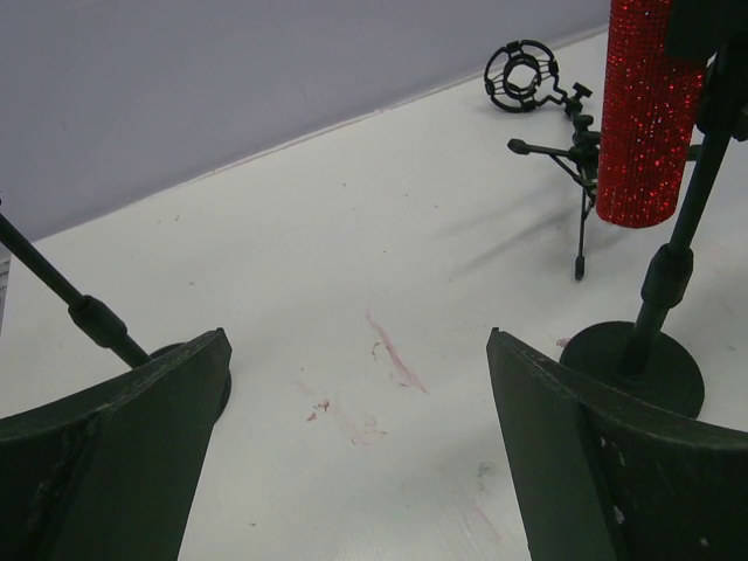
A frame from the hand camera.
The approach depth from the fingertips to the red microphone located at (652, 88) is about four inches.
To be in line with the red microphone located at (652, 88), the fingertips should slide five inches right.
